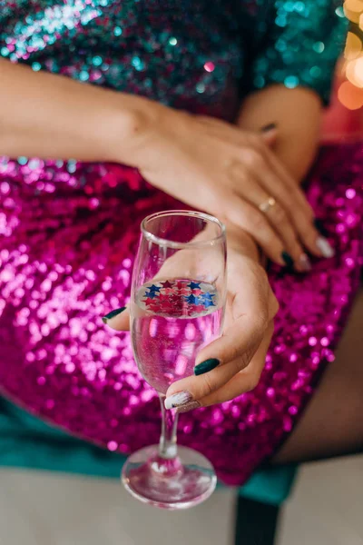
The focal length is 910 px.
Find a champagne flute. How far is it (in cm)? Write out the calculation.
Location: (173, 341)
Edge pixels: (165, 508), (181, 211)
Size in the image = √((181 - 165)² + (508 - 211)²) = 297 px
Real size ≈ 19.5 cm
Distance from the camera = focal length × real size / size in the image = 910 × 19.5 / 297 = 59.7 cm
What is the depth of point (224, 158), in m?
0.78
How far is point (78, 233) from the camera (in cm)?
77.1
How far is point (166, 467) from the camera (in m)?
0.70
